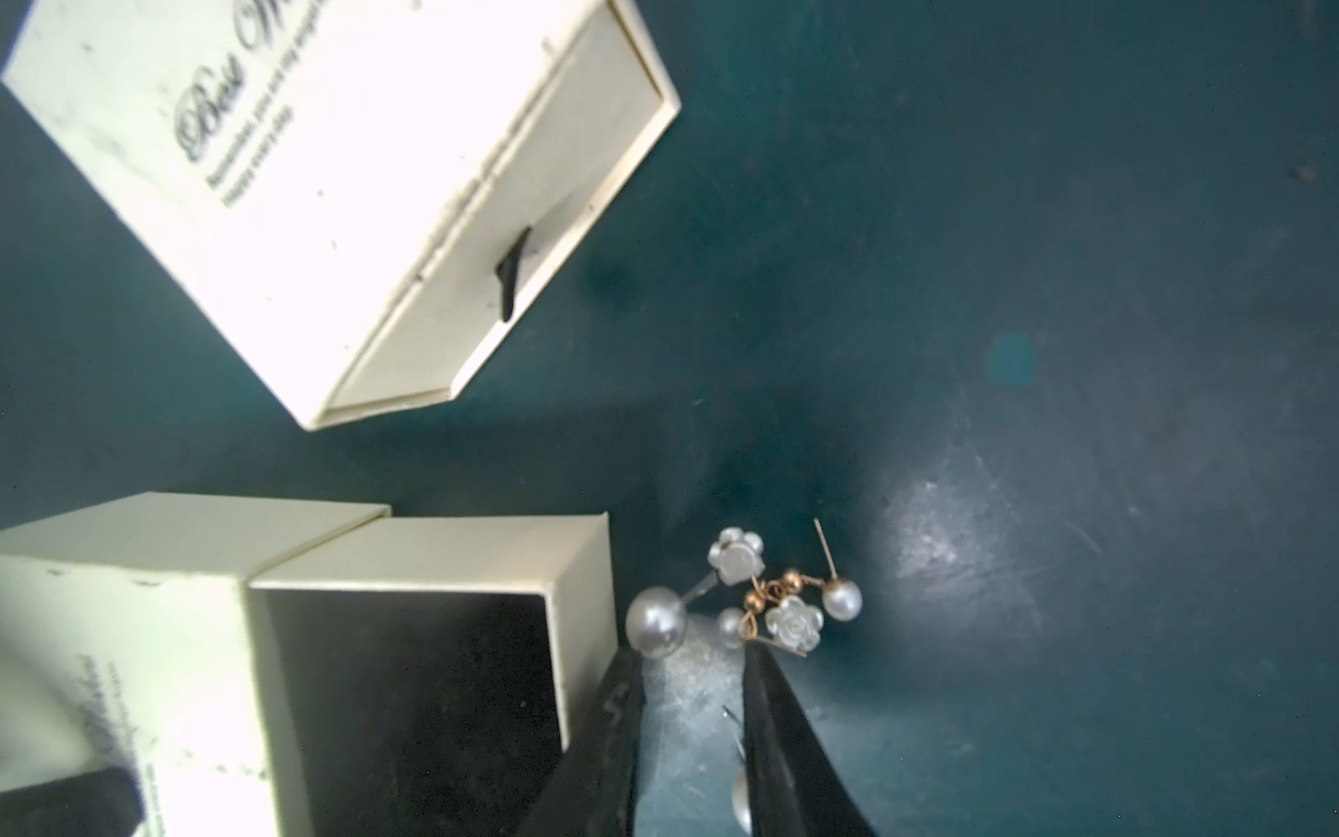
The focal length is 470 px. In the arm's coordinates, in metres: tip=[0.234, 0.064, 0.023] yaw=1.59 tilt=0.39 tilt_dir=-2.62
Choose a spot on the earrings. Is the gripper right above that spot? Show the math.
Earrings: at (768, 600)
Going straight down, the gripper lands at: (686, 642)
Error right in the image: about 0.018 m
Error up in the image: about 0.010 m
Image right, in the arm's axes = (cos(yaw), sin(yaw)) = (cos(1.59), sin(1.59)) = (-0.019, 1.000)
Image up, in the arm's axes = (-sin(yaw), cos(yaw)) = (-1.000, -0.019)
Move = error right * image right + error up * image up = 0.018 * (-0.019, 1.000) + 0.010 * (-1.000, -0.019) = (-0.010, 0.018) m
Target = tip + move = (0.234, 0.064) + (-0.010, 0.018) = (0.224, 0.082) m
Length of the move = sqrt((-0.010)^2 + 0.018^2) = 0.021 m
Lined up (within 0.02 m)? 0.021 >= 0.02, so no
